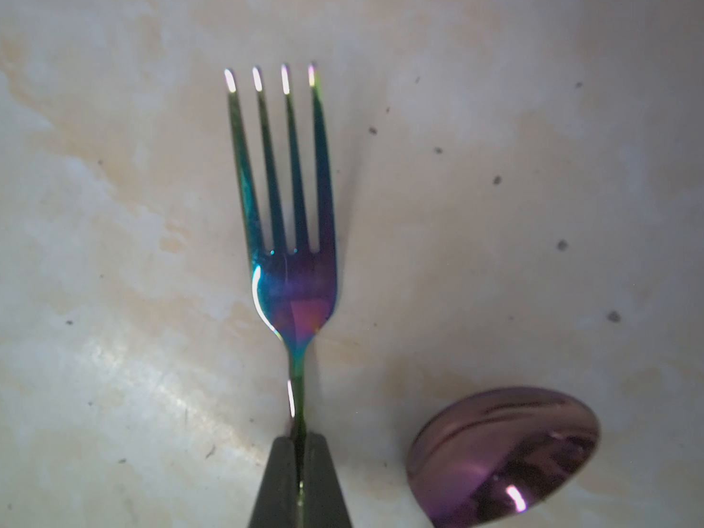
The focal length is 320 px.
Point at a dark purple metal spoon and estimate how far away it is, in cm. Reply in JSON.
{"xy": [507, 443], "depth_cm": 8.4}
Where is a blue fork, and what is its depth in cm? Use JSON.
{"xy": [295, 280], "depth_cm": 8.6}
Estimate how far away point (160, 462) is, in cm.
10.1
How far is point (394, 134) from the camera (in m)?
0.083
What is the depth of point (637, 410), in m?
0.088
